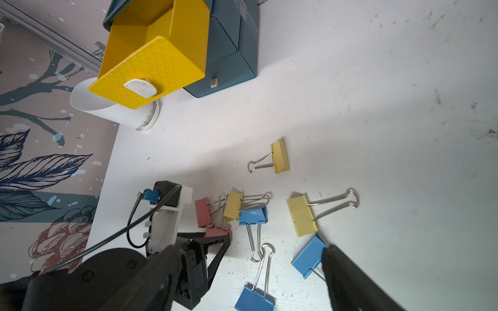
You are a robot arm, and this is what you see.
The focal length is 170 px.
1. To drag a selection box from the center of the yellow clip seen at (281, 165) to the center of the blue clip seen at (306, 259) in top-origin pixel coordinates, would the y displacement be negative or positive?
positive
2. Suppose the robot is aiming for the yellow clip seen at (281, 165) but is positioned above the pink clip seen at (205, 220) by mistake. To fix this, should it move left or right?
right
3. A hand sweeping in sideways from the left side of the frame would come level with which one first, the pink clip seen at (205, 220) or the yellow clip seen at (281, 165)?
the pink clip
